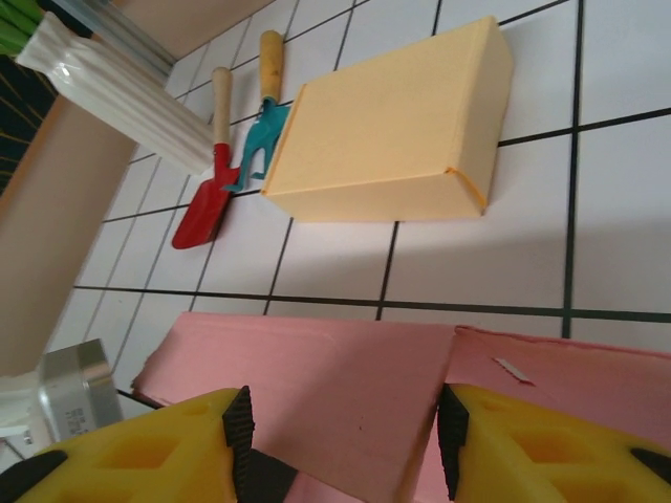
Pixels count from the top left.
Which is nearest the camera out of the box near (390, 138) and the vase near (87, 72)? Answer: The box sits closer.
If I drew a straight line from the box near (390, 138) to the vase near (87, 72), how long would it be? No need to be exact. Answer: Estimated: 0.29 m.
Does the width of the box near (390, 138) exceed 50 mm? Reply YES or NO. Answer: YES
